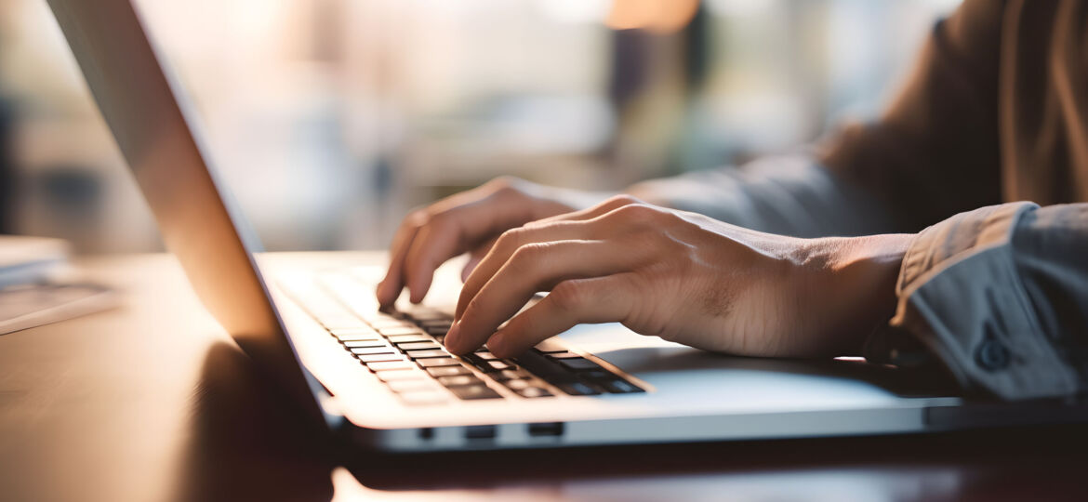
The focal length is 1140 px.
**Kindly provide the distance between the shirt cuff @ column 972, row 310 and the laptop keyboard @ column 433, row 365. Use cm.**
Around 21.6 cm, point to point.

